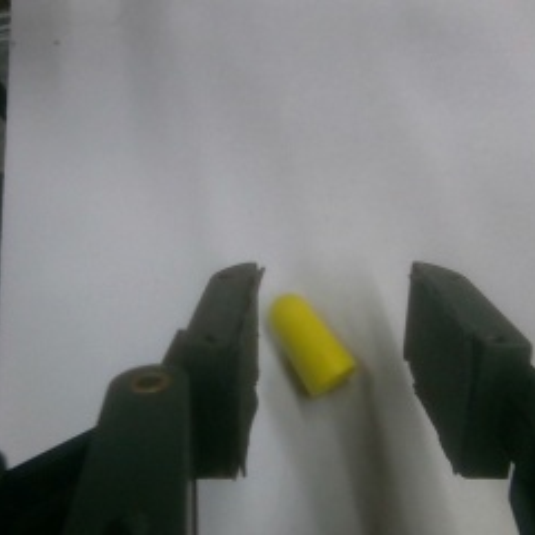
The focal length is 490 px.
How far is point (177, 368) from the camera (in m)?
0.070
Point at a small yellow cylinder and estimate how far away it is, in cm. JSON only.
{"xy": [313, 342], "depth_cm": 11.4}
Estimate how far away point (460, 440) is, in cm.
7.4
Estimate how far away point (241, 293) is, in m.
0.086
